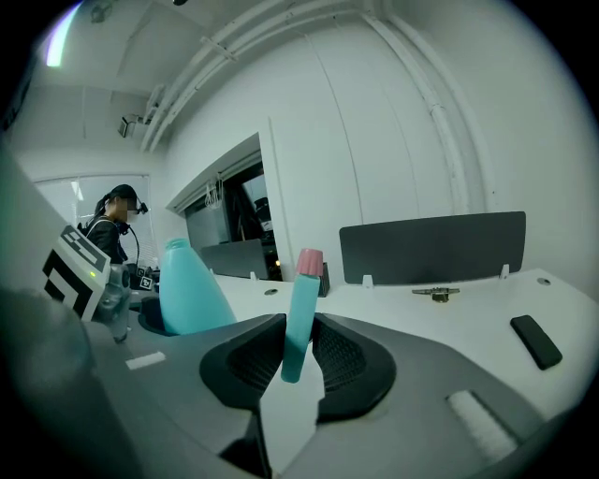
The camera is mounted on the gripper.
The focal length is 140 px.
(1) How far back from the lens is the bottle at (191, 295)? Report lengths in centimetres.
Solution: 11.2 centimetres
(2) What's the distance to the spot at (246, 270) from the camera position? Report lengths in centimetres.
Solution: 83.7 centimetres
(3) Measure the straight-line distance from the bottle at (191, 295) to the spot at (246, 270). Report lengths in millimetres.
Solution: 771 millimetres
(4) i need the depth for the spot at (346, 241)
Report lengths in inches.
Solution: 20.2 inches
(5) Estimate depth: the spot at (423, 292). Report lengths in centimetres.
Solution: 36.9 centimetres
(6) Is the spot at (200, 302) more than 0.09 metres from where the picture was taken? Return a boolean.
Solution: True
